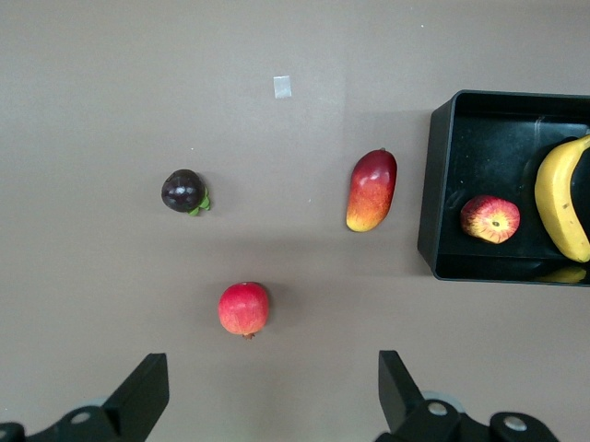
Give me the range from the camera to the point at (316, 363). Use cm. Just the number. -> 60.7
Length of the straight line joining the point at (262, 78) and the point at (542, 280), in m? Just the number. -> 0.480
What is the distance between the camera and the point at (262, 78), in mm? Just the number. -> 518
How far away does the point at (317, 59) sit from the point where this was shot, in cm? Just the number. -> 51.2
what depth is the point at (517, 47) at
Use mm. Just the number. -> 506
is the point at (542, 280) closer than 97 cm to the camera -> yes
